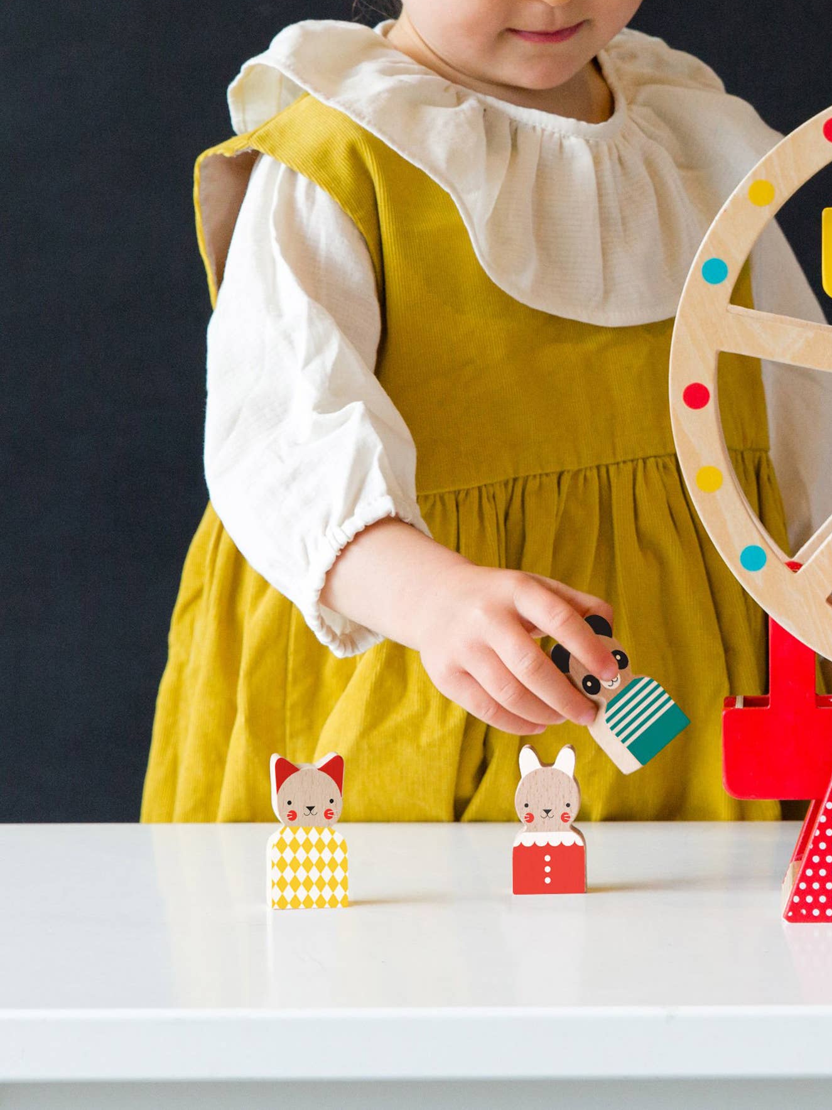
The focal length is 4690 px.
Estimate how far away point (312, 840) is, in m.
1.998
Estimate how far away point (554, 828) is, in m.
2.015
